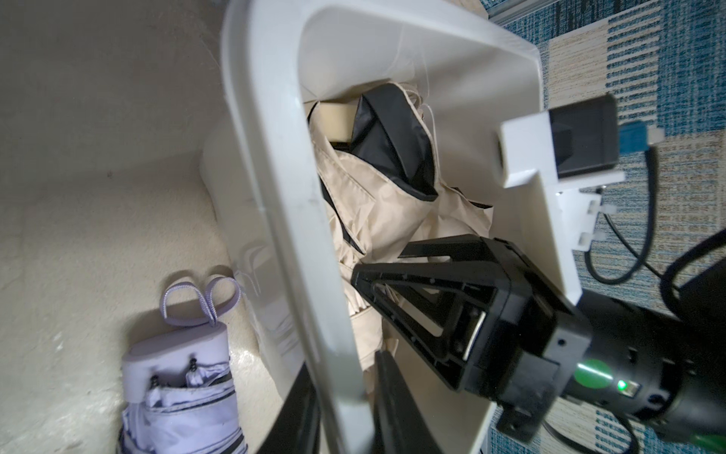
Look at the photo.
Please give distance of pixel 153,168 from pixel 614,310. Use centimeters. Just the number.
28
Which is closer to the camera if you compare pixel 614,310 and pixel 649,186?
pixel 614,310
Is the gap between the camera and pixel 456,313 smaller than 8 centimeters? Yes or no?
no
